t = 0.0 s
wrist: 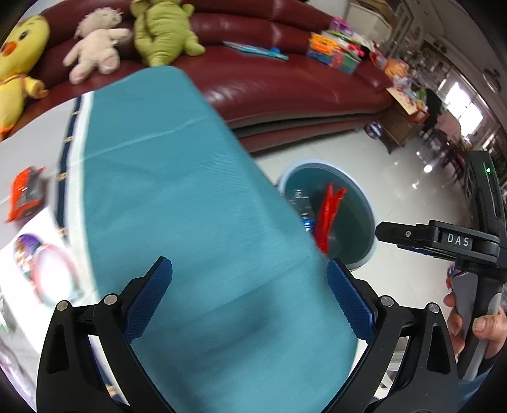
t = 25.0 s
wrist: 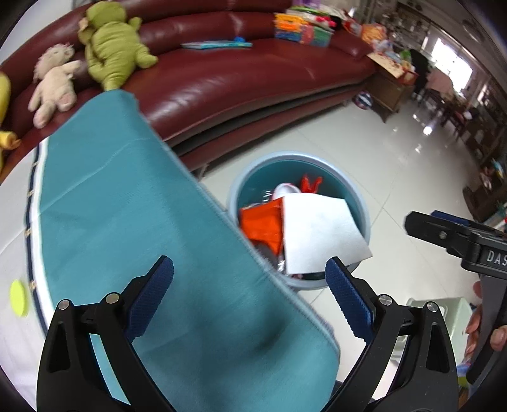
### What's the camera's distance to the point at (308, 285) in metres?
around 0.222 m

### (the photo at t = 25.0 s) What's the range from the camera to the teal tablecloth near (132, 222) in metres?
around 0.175 m

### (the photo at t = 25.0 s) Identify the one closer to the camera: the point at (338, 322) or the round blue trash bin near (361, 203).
the round blue trash bin near (361, 203)

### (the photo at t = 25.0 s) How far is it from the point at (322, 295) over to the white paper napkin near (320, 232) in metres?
around 0.461 m

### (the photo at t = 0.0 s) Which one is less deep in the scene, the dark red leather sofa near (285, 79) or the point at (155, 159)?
the point at (155, 159)

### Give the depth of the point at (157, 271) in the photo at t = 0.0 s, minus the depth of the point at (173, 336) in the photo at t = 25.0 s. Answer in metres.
-0.039 m

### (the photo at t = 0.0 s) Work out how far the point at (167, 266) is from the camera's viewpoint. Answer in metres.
around 0.104 m

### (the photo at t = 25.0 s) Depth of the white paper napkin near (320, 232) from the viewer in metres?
around 0.282 m

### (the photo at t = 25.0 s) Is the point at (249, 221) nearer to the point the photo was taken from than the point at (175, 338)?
no

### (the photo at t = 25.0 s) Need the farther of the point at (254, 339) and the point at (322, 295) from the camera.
the point at (322, 295)

